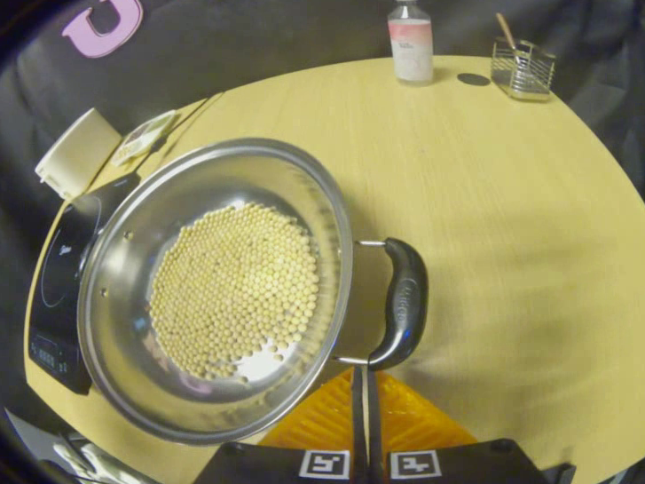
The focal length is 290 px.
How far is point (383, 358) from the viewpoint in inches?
5.17

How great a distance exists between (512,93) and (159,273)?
21.16 inches

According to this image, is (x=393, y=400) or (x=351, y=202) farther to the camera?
(x=351, y=202)

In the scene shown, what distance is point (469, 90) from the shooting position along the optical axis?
1.115ft

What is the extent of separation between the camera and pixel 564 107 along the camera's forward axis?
0.278 metres

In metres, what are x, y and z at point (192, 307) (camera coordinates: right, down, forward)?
(-0.129, 0.069, 0.252)

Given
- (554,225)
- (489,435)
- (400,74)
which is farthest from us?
(400,74)

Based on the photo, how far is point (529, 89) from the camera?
0.276 meters

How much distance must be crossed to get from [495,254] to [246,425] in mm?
232

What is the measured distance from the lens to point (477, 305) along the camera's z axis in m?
0.187

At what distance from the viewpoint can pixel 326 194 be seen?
0.627 feet

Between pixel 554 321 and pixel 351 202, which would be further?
pixel 351 202

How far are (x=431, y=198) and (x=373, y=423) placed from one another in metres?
0.223

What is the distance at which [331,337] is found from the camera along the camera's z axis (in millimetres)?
140

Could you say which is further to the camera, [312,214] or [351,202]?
[351,202]

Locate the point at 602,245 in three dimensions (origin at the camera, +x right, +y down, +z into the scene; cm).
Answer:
(26.0, -0.2, 17.1)

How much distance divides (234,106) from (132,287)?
1.371 feet

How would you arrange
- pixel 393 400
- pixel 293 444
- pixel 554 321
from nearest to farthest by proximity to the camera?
pixel 293 444 → pixel 393 400 → pixel 554 321

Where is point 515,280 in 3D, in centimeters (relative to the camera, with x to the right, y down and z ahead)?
(15.3, 3.3, 18.7)

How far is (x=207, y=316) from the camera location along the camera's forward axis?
241 millimetres

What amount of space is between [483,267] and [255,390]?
0.696 feet

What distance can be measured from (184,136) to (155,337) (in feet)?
1.394

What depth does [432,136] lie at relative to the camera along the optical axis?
0.297 meters
